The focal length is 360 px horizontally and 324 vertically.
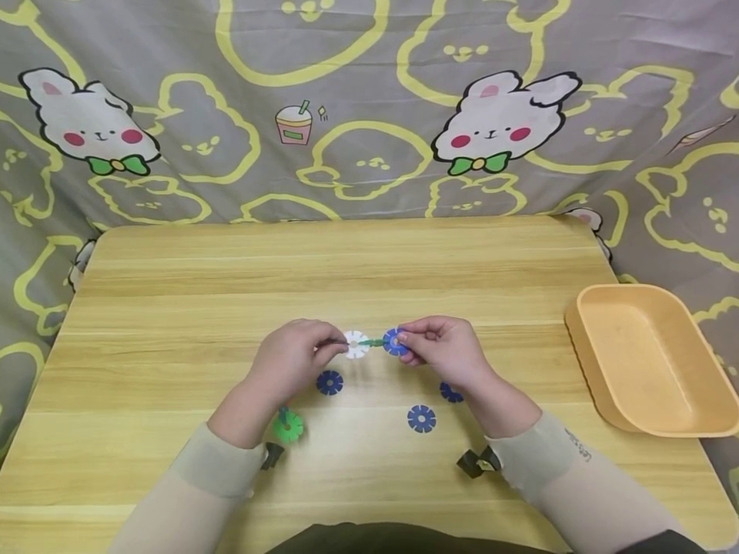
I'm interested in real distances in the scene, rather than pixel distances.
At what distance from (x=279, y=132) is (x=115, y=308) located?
0.449 meters

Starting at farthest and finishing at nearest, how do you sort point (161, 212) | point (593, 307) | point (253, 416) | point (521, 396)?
point (161, 212), point (593, 307), point (521, 396), point (253, 416)

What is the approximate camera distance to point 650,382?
1.856 feet

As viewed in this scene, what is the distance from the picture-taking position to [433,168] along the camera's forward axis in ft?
2.125

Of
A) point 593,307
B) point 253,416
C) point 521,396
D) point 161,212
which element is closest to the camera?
point 253,416

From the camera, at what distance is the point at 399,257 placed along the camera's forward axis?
2.291 feet

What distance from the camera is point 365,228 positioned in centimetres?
73.5

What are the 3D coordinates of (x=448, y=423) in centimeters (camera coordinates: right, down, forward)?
(11.6, 24.2, 54.3)

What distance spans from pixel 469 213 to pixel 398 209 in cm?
14.9

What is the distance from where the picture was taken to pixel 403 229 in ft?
2.430

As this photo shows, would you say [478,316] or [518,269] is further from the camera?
[518,269]

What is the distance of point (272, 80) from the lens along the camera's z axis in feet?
1.521

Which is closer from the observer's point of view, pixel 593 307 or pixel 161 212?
pixel 593 307

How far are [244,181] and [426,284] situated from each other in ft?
1.279

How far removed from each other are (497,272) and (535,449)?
0.373 metres

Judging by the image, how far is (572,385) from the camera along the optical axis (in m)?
0.579

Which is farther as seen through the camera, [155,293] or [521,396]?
[155,293]

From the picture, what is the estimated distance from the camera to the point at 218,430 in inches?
14.34

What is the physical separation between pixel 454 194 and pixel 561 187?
18.9cm

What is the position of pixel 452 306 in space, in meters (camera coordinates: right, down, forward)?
(0.145, 0.057, 0.646)

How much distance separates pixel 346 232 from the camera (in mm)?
730

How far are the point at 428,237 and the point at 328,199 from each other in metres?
0.216

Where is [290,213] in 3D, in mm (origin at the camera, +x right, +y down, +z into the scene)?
(-161, -144, 721)
